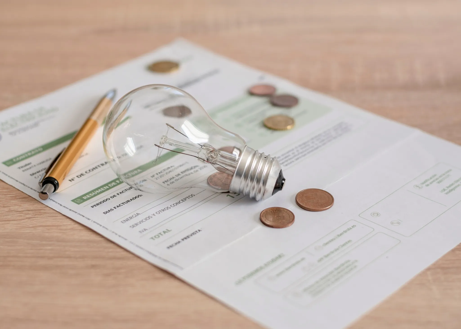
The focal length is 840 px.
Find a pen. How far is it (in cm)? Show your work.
Position in the image: (75, 147)
Opposite edges: (40, 197), (115, 89)
Apparent span = √((115 - 40)² + (197 - 89)²) = 131 px
Real span ≈ 7.9 cm
Depth = focal length × real span / apparent span = 840 × 7.9 / 131 = 50.7 cm
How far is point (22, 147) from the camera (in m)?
0.53
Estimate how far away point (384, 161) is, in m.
0.50
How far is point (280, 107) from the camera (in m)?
0.57
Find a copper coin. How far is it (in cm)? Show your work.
Position in the image: (314, 199)
Opposite edges: (296, 198), (334, 201)
Apparent span = √((334 - 296)² + (201 - 198)²) = 38 px
Real span ≈ 2.2 cm
Depth = focal length × real span / apparent span = 840 × 2.2 / 38 = 48.6 cm
